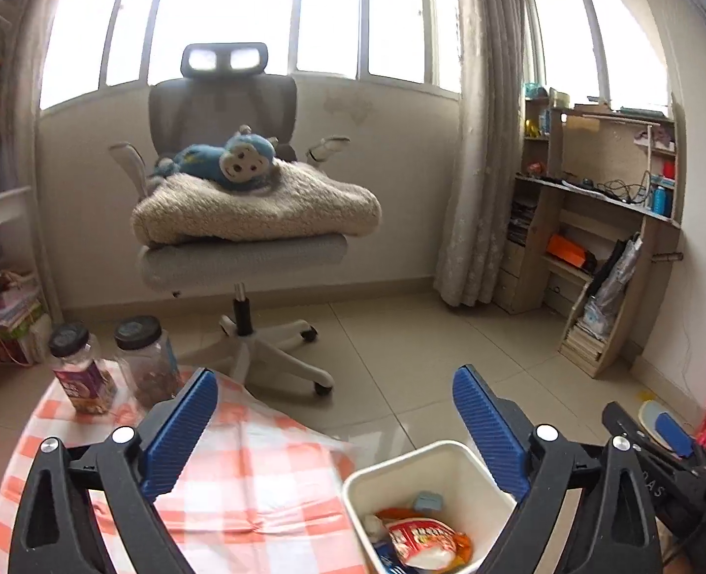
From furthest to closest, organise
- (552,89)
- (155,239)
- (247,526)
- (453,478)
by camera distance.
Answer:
(552,89) > (155,239) > (453,478) > (247,526)

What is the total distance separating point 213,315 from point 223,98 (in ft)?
3.10

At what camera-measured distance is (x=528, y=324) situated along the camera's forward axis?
1.38 m

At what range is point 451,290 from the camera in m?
1.42

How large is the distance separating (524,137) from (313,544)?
2.03 meters

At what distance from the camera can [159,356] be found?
1.430 feet

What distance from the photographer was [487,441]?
0.270ft

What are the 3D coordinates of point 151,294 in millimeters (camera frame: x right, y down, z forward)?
(-936, 34, 1188)

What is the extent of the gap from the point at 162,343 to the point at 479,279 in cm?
135.3

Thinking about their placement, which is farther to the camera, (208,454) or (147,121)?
(147,121)

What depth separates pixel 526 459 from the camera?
64 millimetres

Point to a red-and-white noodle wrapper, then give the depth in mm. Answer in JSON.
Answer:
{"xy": [423, 541], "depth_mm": 369}

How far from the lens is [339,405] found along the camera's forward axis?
87.4 cm

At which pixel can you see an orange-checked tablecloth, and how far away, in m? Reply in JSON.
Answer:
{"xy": [253, 479], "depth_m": 0.363}

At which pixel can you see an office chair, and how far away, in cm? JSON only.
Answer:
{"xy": [243, 257], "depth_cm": 55.7}

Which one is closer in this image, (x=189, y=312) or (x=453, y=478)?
(x=453, y=478)

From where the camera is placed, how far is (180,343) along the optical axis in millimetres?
1082

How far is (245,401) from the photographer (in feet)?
1.75

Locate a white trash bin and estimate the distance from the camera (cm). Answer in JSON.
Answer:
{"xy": [362, 484], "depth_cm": 39.5}

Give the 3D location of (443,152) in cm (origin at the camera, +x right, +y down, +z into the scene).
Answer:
(47.7, -69.0, 141.6)

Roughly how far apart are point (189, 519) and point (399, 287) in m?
1.45
